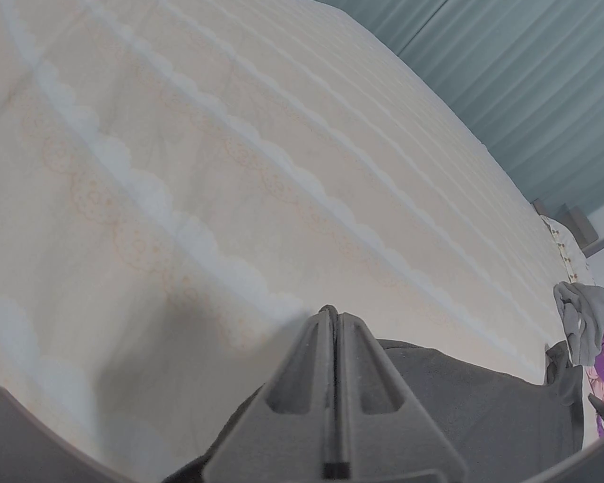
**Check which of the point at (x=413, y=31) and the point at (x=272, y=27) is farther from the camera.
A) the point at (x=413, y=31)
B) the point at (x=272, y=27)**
A

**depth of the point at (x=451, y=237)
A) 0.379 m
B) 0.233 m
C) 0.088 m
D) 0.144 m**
B

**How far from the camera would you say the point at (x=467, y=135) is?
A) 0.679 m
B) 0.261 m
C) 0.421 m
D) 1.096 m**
A

